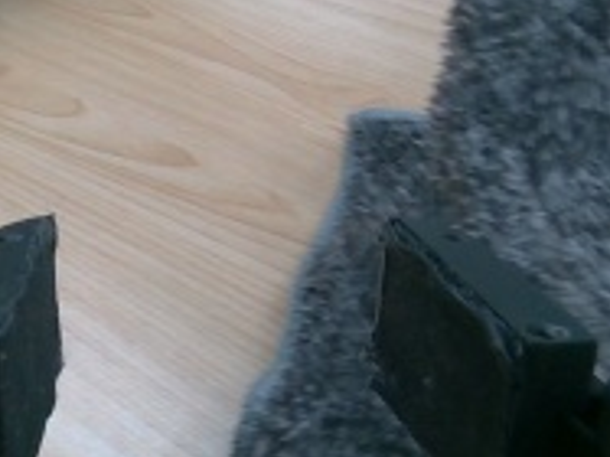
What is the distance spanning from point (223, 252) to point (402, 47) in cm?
12.5

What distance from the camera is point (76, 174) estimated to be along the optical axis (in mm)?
231

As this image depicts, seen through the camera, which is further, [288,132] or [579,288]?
[288,132]

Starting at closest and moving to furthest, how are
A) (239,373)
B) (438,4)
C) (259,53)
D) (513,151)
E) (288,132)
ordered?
(513,151)
(239,373)
(288,132)
(259,53)
(438,4)

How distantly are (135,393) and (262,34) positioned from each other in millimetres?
165

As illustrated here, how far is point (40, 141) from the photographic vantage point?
0.24 metres

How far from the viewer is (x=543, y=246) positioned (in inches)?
5.97

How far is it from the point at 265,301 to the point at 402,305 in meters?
0.11

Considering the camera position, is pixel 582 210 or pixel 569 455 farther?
pixel 582 210

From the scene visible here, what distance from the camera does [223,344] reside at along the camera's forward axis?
0.637 ft

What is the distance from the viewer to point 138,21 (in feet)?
0.96

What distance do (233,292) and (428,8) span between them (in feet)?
0.55

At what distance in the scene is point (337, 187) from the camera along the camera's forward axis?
0.766ft

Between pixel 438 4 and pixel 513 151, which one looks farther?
pixel 438 4

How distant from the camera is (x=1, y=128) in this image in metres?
0.24

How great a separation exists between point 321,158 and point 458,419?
16.9cm

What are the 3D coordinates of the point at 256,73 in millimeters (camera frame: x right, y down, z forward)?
(-19, -59, 274)

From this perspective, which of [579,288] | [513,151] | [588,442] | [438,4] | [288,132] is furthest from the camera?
[438,4]

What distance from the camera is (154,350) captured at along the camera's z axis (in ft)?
0.62

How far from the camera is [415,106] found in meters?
0.27

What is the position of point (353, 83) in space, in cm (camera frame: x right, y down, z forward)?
(1.7, -5.4, 27.4)

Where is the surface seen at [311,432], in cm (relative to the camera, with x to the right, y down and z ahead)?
(0.1, 4.2, 14.8)

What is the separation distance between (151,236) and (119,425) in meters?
0.06
